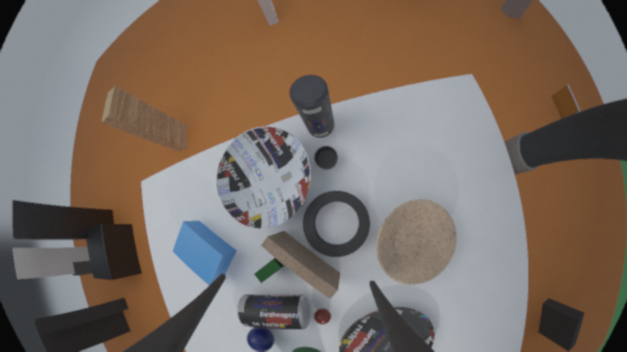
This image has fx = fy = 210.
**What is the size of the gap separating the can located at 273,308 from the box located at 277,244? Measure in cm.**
5

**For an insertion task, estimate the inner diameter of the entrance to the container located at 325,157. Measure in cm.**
4

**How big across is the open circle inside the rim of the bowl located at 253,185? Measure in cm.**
17

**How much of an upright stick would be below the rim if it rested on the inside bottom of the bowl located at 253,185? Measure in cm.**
5

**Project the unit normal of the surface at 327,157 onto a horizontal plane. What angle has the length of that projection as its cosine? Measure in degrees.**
90

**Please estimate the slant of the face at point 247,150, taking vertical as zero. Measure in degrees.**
46

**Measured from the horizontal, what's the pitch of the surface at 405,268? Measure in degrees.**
40

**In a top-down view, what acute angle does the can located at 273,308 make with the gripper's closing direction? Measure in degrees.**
10

